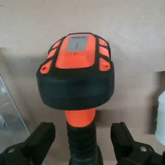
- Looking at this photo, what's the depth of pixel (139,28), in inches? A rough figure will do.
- roughly 7 in
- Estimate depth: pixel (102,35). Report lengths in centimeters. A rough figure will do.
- roughly 18 cm
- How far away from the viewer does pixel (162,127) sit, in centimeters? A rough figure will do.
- roughly 17 cm
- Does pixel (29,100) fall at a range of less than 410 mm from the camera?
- yes
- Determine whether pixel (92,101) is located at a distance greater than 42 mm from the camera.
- yes
